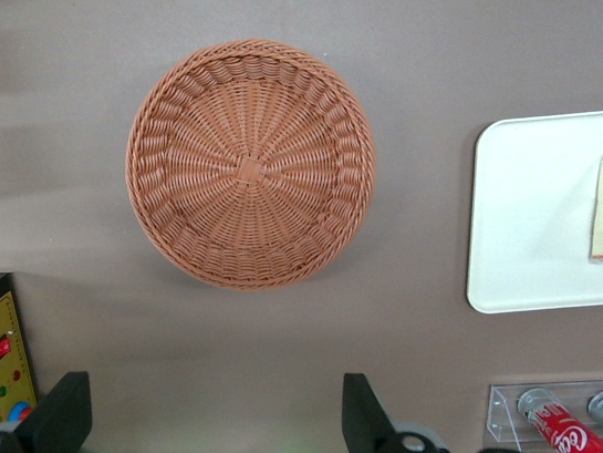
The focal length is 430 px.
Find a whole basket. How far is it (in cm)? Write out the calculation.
Location: (250, 157)
Edges: (250, 40), (250, 289)
Apparent span = 289 − 40 = 249 px
Real span ≈ 29.1 cm
Depth = focal length × real span ÷ apparent span = 430 × 29.1 ÷ 249 = 50.3 cm
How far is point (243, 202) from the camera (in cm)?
55.6
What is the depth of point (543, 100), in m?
0.528
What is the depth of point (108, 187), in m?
0.567
